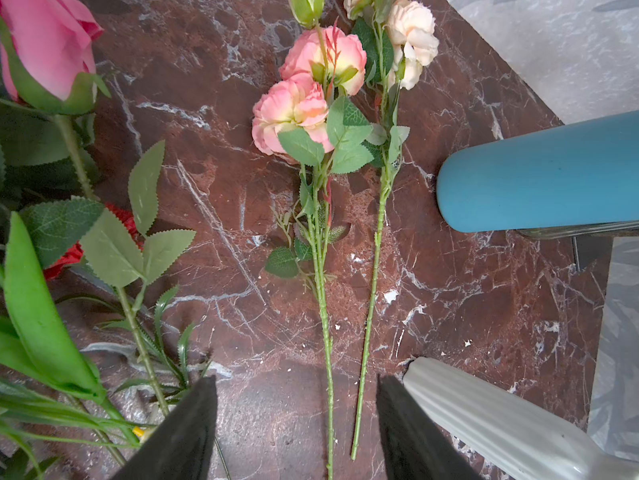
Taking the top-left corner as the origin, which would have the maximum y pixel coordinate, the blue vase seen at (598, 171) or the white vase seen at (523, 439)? the white vase
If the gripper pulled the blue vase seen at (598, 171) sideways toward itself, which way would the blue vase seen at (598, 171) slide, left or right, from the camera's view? left
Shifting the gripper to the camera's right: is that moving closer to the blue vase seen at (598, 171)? yes
